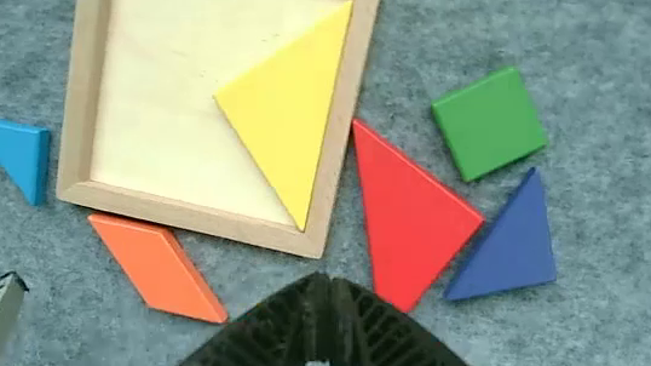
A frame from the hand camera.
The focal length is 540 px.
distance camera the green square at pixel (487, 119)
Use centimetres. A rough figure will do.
21 centimetres
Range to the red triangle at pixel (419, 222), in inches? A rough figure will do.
9 inches
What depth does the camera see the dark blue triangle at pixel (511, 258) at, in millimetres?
222 millimetres
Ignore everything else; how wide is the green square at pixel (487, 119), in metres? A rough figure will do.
0.04 metres
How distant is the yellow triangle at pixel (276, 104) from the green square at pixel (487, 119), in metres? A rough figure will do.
0.08 metres
